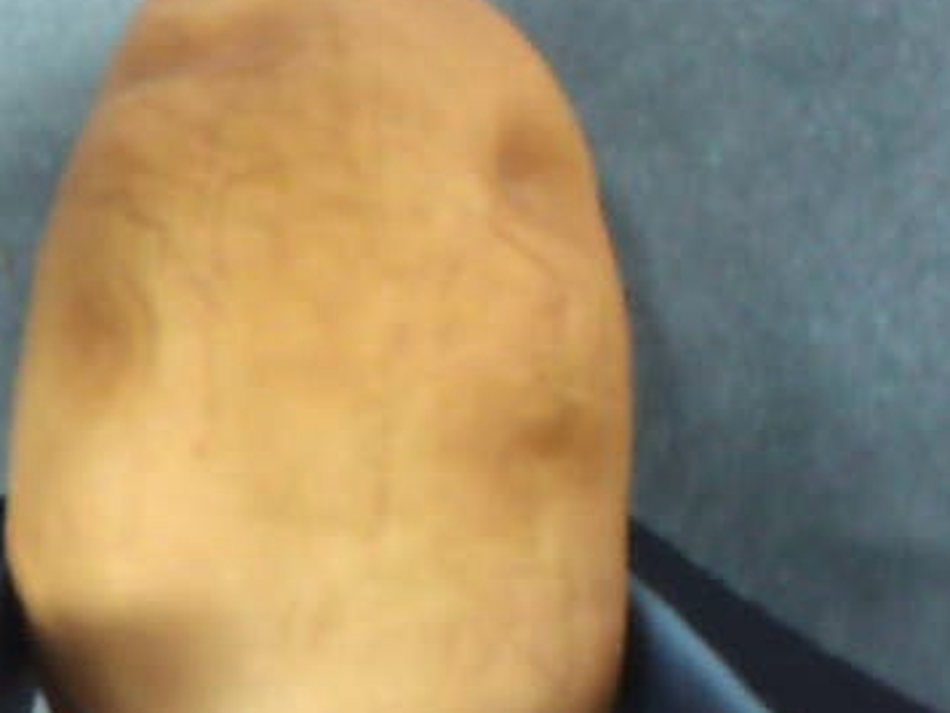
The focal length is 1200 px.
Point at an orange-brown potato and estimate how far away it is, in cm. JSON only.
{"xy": [316, 473], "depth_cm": 8.4}
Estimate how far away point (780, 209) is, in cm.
15.6
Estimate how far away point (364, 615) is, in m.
0.082
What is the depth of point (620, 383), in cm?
9.9
